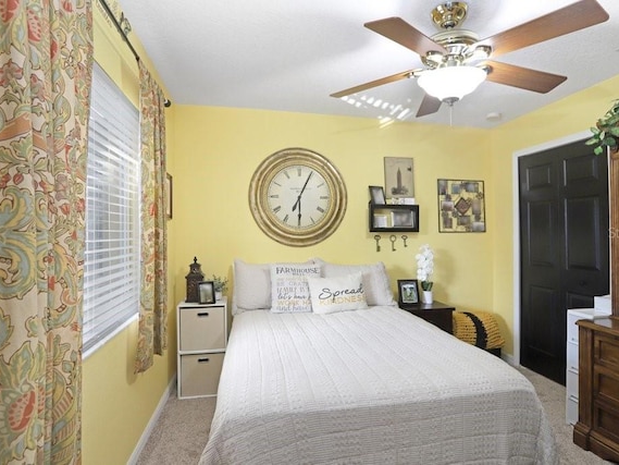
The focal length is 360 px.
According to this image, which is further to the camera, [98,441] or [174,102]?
[174,102]

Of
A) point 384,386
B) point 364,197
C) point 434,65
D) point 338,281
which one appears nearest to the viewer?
point 384,386

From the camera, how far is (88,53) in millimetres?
1265

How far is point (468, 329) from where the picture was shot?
3.36 m

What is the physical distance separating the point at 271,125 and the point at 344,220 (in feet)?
3.77

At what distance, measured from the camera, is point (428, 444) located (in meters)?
1.41

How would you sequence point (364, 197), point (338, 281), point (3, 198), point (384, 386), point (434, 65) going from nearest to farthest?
1. point (3, 198)
2. point (384, 386)
3. point (434, 65)
4. point (338, 281)
5. point (364, 197)

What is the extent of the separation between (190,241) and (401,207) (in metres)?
2.06

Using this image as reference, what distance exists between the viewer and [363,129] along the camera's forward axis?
3.63 meters

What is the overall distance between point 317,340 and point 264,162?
6.24 feet

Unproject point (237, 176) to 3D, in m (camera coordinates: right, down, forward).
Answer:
(-0.67, -0.52, 3.42)

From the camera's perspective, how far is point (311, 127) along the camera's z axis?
11.6 feet

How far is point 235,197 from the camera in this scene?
134 inches

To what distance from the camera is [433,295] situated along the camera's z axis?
375 cm

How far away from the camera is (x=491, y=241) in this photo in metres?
3.89

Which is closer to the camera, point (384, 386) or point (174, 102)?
point (384, 386)

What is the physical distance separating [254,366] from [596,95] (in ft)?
10.4

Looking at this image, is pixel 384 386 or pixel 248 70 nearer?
pixel 384 386

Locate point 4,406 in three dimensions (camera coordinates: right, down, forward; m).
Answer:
(-0.63, 0.36, 0.78)

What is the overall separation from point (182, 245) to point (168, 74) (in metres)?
1.43

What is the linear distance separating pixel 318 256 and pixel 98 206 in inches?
81.4

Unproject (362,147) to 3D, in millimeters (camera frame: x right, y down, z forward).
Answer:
(542, -857, 3629)

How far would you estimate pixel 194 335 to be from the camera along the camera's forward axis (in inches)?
116
